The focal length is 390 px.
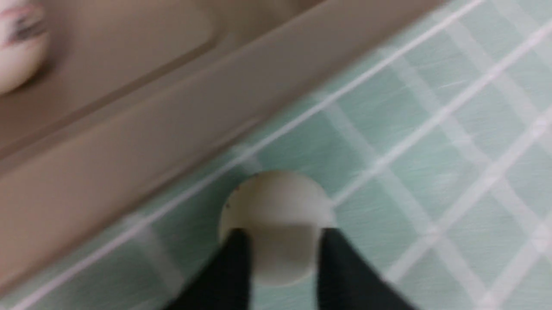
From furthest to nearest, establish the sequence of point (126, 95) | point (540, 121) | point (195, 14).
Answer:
point (540, 121), point (195, 14), point (126, 95)

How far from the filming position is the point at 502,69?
0.212 metres

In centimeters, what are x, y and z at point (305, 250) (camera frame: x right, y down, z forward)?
(0.8, 2.7, 11.6)

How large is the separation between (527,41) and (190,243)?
220mm

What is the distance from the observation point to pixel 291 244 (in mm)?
114

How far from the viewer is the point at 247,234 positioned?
0.367 feet

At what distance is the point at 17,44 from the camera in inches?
4.62

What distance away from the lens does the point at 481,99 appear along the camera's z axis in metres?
0.201

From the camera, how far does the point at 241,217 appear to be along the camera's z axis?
4.55 inches

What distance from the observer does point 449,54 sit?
208mm

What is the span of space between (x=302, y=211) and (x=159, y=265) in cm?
5.4

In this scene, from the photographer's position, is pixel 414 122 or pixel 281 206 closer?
pixel 281 206

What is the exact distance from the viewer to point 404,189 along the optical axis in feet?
0.556

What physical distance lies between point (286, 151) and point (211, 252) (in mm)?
51

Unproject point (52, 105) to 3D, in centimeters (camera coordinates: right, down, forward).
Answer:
(-8.1, -2.0, 14.1)

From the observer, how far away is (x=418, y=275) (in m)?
0.156

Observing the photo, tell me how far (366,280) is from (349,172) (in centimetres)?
8.4

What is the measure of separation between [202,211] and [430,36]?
153mm

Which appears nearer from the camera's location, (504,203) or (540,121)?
(504,203)

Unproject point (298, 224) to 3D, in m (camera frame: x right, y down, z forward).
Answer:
(0.006, 0.019, 0.116)

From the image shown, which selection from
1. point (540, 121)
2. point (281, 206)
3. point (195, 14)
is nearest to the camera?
point (281, 206)
